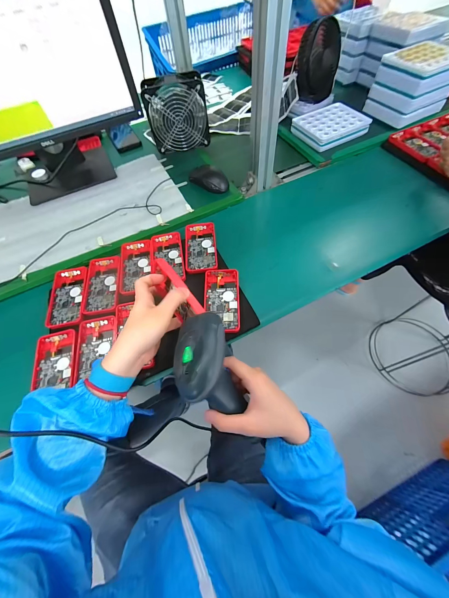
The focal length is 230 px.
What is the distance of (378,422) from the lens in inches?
41.63

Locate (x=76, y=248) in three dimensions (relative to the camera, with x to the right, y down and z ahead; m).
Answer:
(-0.317, -0.108, 0.492)

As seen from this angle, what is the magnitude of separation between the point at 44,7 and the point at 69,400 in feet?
2.15

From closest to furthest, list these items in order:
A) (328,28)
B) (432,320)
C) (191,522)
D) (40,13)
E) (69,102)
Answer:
(191,522)
(40,13)
(69,102)
(328,28)
(432,320)

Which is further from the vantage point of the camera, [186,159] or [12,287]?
[186,159]

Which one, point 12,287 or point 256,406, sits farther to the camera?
point 12,287

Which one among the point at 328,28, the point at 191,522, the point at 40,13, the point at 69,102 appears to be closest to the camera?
the point at 191,522

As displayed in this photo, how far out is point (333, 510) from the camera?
0.31 meters

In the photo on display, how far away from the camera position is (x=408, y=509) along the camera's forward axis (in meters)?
0.75

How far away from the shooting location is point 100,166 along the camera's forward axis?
63.3cm

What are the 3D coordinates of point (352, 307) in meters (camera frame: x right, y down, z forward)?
(0.689, 0.047, 1.237)

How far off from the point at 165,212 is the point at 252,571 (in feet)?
1.91

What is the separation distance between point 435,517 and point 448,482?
8.61 inches

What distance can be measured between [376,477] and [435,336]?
0.74 metres

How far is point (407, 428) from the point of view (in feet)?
3.25

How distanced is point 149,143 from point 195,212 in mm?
376

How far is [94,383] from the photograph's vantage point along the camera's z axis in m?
0.27

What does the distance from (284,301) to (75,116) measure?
639mm

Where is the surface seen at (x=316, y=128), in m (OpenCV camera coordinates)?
(0.242, -0.451, 0.609)

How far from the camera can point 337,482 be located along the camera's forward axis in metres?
0.33

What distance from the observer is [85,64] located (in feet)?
1.57

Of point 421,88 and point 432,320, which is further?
point 432,320

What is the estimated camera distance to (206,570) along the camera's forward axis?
0.21 m
